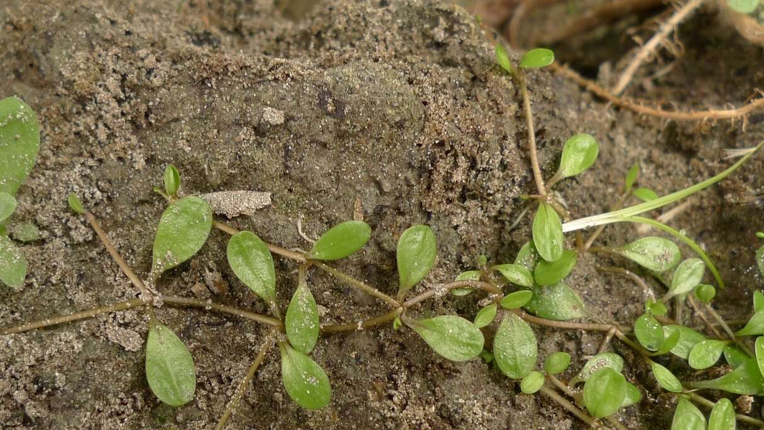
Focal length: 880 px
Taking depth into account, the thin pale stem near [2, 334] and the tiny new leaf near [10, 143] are 26 millimetres apart.
